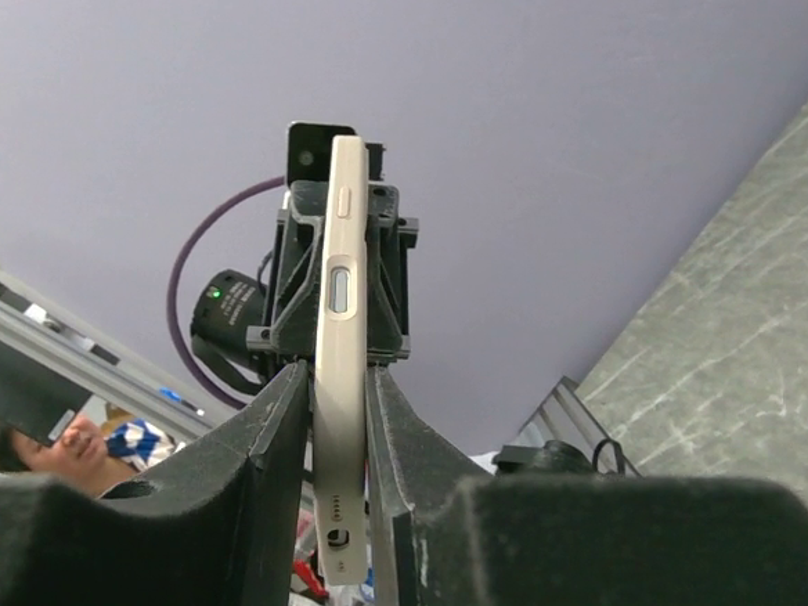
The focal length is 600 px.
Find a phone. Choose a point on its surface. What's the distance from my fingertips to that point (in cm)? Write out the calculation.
Where the fingertips would meet: pixel (334, 377), depth: about 14.9 cm
Phone: pixel (341, 332), depth: about 14.8 cm
Forward = object depth - fingertip depth = 14.8 - 14.9 = -0.1 cm
Right of the fingertips: about 0.2 cm
Down from the fingertips: about -1.1 cm
Total distance = sqrt(forward^2 + right^2 + down^2) = sqrt((-0.1)^2 + 0.2^2 + (-1.1)^2) = 1.1 cm
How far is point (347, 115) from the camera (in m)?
0.696
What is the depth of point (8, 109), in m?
0.730
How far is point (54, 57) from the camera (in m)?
0.708
